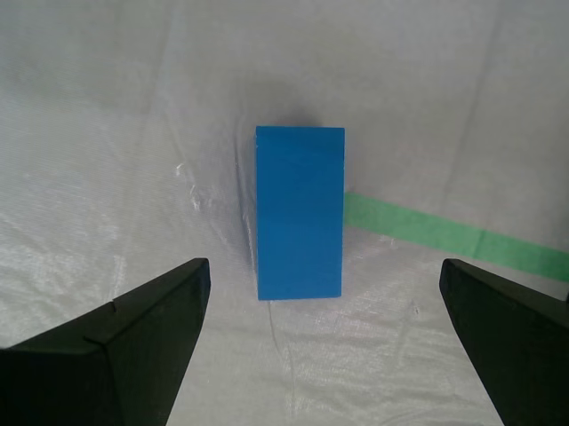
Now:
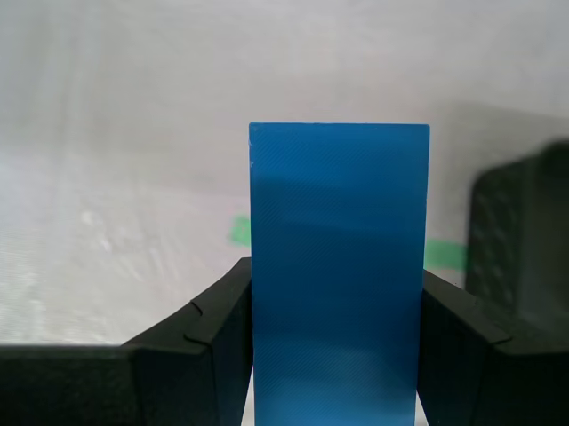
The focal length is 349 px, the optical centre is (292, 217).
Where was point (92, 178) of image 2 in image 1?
[187, 127]
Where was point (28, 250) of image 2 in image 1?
[112, 200]
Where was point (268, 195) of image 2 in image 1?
moved
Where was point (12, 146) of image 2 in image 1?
[101, 77]
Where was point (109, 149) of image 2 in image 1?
[210, 94]
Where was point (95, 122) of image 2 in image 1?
[196, 59]
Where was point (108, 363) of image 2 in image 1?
on the gripper
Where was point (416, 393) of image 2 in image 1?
on the gripper
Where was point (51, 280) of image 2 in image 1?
[135, 235]
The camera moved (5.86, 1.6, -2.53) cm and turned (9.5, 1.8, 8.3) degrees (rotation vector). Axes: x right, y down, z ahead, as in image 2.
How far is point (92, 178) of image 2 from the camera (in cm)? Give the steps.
Same point in image 1: (187, 127)
Lens distortion: small
With the camera's turn undone = (187, 127) rotated by (-9.5, -1.8, -8.3) degrees = (170, 202)
Parallax in x = 170 − 92 = 78 px
Pixels from centre = 170 − 292 = -122 px
Depth = (focal length × move right − pixels from centre × move ahead) / parallax = (349 × 5.86 − (-122) × (-2.53)) / 78 = (2045.14 − 308.66) / 78 = 1736.48 / 78 = 22.3 cm
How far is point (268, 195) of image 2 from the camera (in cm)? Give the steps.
Same point in image 1: it moved, so can't triangulate
Depth by eye ≈ 7.9 cm
